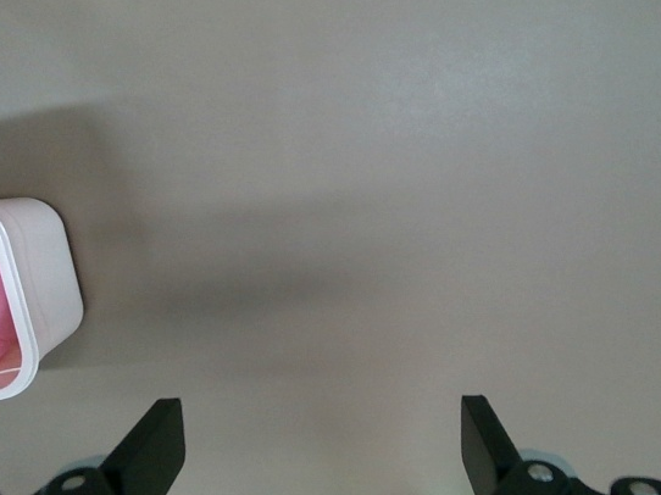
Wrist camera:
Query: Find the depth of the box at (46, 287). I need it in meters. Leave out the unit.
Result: 0.581
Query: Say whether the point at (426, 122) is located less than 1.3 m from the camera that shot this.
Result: Yes
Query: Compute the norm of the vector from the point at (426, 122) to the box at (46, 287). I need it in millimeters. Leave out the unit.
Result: 499
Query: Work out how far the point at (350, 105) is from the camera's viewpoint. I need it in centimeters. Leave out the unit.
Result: 57.5
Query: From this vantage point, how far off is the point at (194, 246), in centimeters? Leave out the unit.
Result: 63.8
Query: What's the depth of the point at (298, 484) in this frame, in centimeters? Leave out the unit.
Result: 70.4
